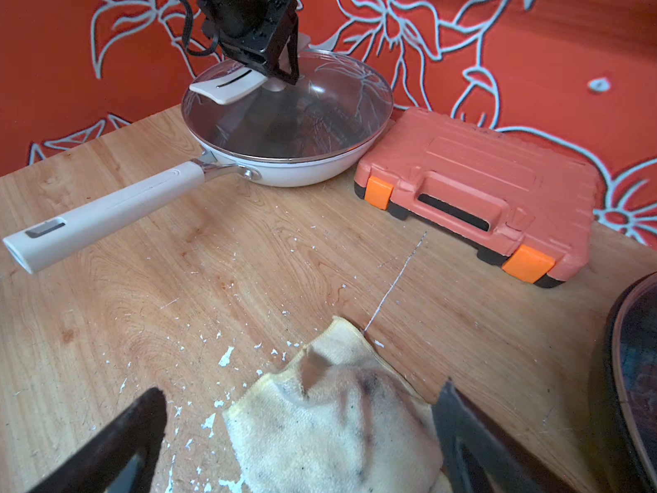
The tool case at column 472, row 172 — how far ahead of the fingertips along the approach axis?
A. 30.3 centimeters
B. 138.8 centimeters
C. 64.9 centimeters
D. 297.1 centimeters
A. 30.3 centimeters
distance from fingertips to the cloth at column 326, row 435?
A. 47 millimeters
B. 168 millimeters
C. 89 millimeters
B. 168 millimeters
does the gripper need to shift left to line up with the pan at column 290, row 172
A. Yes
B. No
A. Yes
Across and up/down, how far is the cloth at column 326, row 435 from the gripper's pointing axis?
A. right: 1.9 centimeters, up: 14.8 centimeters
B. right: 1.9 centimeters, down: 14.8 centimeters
B. right: 1.9 centimeters, down: 14.8 centimeters
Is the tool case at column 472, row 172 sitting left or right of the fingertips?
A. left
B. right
B. right
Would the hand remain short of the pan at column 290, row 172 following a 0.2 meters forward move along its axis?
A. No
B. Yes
B. Yes
